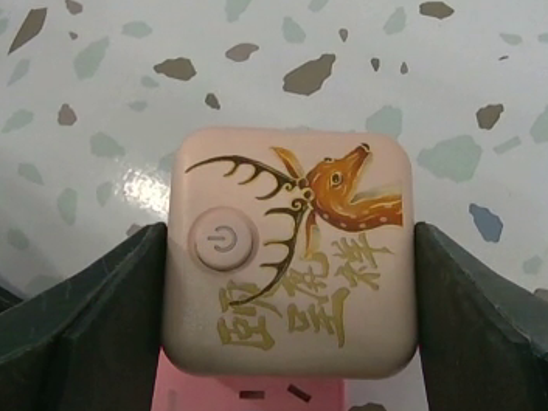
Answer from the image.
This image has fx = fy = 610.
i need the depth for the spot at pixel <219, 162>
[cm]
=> 13.5 centimeters
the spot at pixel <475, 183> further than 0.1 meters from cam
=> yes
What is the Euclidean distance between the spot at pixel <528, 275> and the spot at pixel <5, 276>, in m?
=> 0.202 meters
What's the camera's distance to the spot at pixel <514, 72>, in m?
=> 0.235 meters
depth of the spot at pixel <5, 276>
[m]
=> 0.251 meters
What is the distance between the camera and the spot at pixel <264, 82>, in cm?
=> 25.3 centimeters
